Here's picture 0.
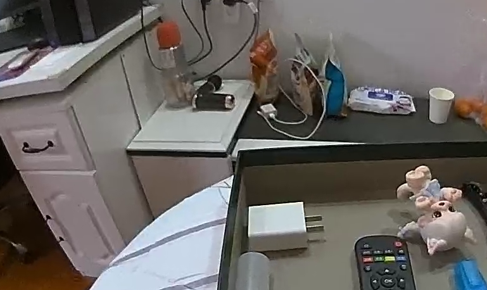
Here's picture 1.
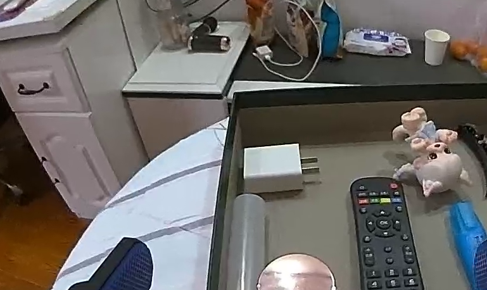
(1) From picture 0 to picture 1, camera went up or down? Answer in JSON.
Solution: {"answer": "down"}
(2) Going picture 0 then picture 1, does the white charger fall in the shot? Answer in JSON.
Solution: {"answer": "no"}
